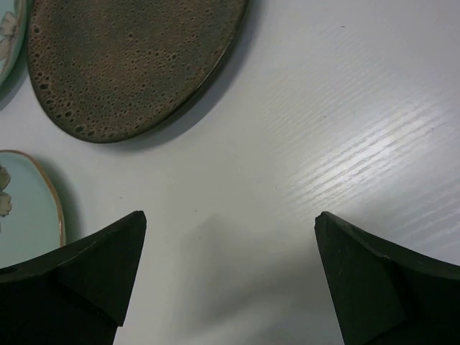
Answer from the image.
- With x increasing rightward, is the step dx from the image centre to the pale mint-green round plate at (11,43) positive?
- No.
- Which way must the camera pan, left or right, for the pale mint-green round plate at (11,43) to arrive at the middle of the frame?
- Left.
